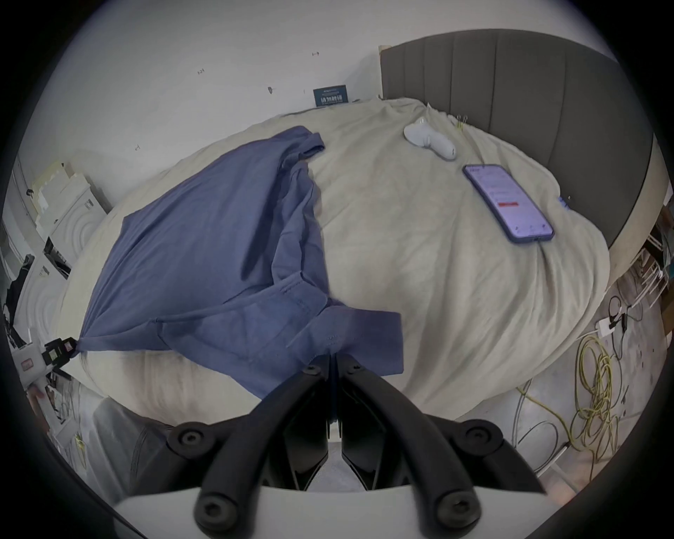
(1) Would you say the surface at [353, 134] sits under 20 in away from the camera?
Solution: yes
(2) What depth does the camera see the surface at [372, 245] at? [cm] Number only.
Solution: 18.9
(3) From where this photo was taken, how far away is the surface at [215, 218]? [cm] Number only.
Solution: 25.7
